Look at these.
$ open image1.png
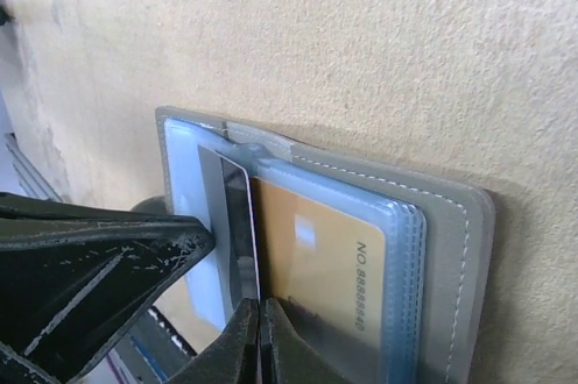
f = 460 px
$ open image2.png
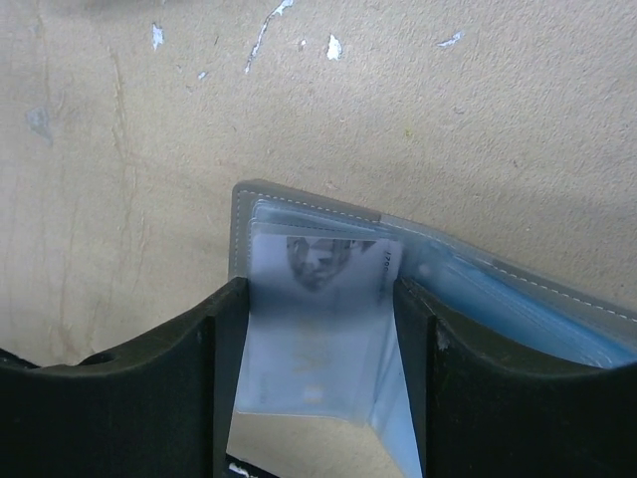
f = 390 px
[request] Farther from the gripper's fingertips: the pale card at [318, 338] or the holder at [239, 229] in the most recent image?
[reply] the holder
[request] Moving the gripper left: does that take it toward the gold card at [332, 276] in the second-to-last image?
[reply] no
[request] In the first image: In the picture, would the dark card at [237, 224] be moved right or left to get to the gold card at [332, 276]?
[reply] right
